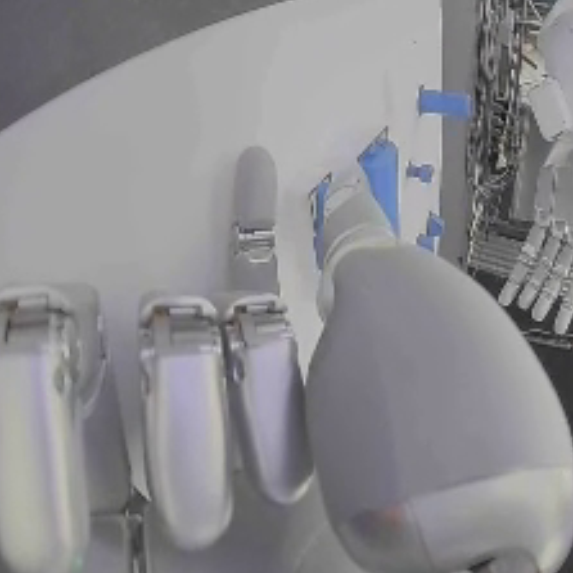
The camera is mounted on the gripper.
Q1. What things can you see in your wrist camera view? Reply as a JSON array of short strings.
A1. ["grey robot hand with jointed fingers", "white surface with a curved edge", "blue pieces", "second robotic hand", "metal chains or cables"]

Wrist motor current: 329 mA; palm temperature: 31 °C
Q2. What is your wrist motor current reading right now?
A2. 329 mA

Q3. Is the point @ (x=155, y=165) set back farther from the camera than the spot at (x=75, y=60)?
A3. yes

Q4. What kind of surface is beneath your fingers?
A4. It is a smooth white surface with a curved edge, like a tabletop.

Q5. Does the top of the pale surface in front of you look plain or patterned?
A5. Mostly plain

